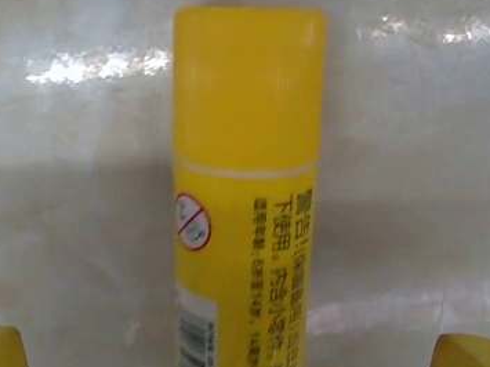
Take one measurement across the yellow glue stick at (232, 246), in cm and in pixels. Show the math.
True size ~ 2.4 cm
Edges: (175, 246), (310, 248)
Apparent size = sqrt((310 - 175)**2 + (248 - 246)**2) = 135 px
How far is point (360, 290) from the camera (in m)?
0.116
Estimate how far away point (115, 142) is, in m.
0.111
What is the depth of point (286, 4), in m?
0.102
